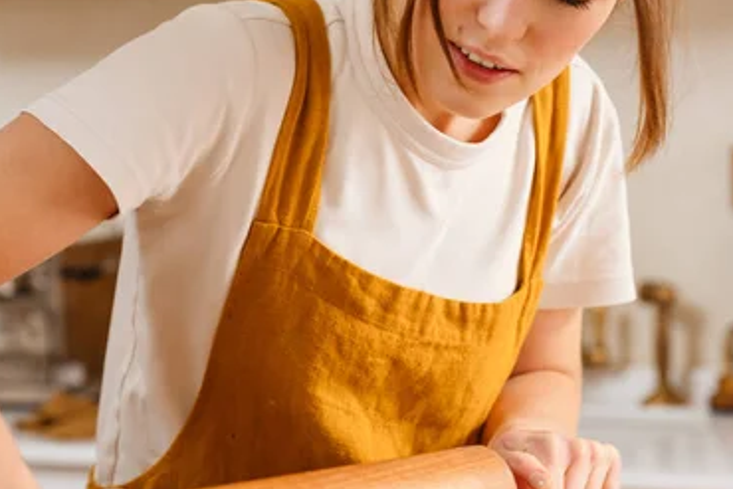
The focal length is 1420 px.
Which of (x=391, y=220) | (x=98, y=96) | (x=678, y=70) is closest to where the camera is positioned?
(x=98, y=96)

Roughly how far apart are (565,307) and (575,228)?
0.25 ft

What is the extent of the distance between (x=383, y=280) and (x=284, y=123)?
5.5 inches

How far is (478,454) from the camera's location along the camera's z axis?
0.98 m

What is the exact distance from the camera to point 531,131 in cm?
119

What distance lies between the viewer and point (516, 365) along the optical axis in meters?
1.28

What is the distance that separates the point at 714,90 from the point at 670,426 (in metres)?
0.59

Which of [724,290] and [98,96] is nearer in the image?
[98,96]

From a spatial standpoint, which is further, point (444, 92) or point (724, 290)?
point (724, 290)

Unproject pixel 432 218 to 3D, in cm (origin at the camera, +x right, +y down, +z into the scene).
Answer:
(5, -2, 113)

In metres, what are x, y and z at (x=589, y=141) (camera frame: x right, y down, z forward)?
(0.19, -0.09, 1.23)

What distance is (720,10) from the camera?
8.05 ft

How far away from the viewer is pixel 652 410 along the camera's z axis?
238cm

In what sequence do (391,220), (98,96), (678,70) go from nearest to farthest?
(98,96)
(391,220)
(678,70)

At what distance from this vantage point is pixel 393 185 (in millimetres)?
1113

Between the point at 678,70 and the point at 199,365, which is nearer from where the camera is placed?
the point at 199,365

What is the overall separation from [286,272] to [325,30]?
194 millimetres

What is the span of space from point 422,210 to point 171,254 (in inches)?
8.0

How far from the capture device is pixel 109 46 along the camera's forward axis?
8.84 ft

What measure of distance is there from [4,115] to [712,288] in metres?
1.36

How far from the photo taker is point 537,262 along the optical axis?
1.19 metres

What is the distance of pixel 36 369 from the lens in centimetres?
245

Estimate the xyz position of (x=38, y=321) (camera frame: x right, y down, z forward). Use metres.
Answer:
(-0.57, 0.13, 2.44)
